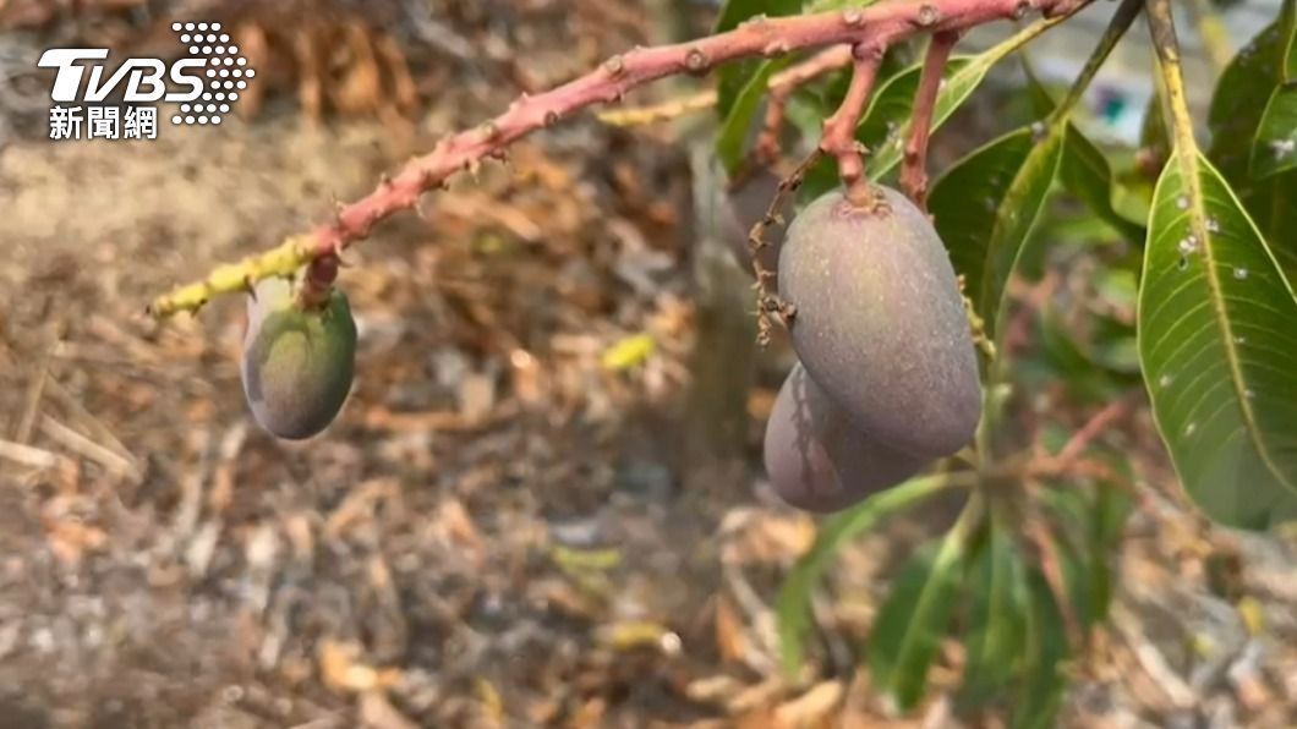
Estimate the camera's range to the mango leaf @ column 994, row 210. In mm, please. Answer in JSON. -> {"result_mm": 761}
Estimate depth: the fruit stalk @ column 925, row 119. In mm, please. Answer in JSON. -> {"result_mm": 633}
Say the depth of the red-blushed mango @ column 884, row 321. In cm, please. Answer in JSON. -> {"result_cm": 62.3}
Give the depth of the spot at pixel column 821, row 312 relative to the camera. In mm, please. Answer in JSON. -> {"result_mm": 625}
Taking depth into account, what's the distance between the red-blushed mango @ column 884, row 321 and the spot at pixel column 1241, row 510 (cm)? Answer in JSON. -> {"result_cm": 19.0}
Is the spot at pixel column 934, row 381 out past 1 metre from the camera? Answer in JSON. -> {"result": false}
